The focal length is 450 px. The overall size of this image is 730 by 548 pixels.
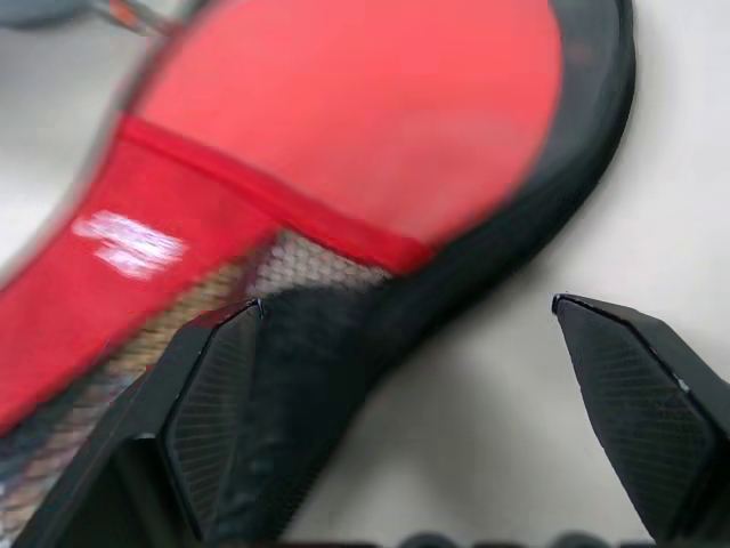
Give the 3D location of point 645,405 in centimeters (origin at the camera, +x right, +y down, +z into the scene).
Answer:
(4.6, 2.1, 7.2)

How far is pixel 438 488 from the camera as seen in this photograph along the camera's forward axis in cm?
11.0

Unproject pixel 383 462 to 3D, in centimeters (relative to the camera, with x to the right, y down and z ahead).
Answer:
(0.6, 4.8, 11.4)

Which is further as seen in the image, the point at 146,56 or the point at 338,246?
the point at 146,56

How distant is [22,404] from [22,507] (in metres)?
0.029

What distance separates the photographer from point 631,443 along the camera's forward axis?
75 mm

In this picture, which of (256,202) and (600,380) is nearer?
(600,380)

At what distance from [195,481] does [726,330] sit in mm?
128

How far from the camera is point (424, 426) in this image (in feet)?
0.381

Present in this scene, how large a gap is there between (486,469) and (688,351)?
0.185 feet

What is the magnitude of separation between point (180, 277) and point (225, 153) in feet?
0.165

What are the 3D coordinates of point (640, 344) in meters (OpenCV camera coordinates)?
(0.046, 0.012, 0.073)

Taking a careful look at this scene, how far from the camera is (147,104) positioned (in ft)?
0.609

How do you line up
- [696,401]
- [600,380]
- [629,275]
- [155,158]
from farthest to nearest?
1. [155,158]
2. [629,275]
3. [600,380]
4. [696,401]

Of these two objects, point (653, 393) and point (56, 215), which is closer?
point (653, 393)

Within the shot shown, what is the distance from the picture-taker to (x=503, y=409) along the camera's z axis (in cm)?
11.4

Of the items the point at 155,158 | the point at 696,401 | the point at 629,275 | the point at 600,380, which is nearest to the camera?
the point at 696,401

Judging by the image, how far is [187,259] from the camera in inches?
5.67

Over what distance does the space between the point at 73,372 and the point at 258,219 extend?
0.074m

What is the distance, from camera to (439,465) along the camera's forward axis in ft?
0.367

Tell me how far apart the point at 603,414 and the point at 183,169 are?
0.483 ft

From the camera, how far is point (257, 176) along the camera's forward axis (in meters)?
0.153

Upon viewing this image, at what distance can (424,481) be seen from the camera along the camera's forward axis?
0.111m
